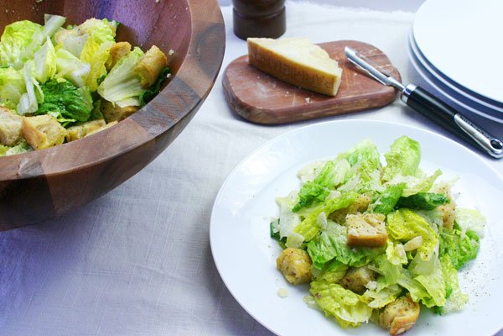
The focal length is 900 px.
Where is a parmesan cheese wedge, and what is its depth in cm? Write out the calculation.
Location: (296, 63)
Edge pixels: (248, 44), (340, 79)
Apparent size = sqrt((340 - 248)^2 + (79 - 44)^2) = 98 px
Physical size: about 11.1 cm
Distance = focal length * physical size / apparent size = 900 * 11.1 / 98 = 101.9 cm
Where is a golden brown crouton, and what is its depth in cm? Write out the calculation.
Location: (43, 131)
Edge pixels: (22, 127), (64, 135)
Apparent size = sqrt((64 - 22)^2 + (135 - 127)^2) = 43 px
Physical size: about 3.8 cm
Distance = focal length * physical size / apparent size = 900 * 3.8 / 43 = 79.5 cm
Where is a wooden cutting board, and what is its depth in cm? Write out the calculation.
Location: (306, 102)
Edge pixels: (227, 97), (400, 79)
Apparent size = sqrt((400 - 227)^2 + (97 - 79)^2) = 174 px
Physical size: about 19.4 cm
Distance = focal length * physical size / apparent size = 900 * 19.4 / 174 = 100.3 cm
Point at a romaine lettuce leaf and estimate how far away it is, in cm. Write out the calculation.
Location: (339, 249)
Edge pixels: (308, 244), (381, 253)
Apparent size = sqrt((381 - 308)^2 + (253 - 244)^2) = 74 px
Physical size: about 6.5 cm
Distance = focal length * physical size / apparent size = 900 * 6.5 / 74 = 79.1 cm
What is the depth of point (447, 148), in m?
0.896
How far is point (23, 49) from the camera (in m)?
0.882
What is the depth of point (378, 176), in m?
0.859
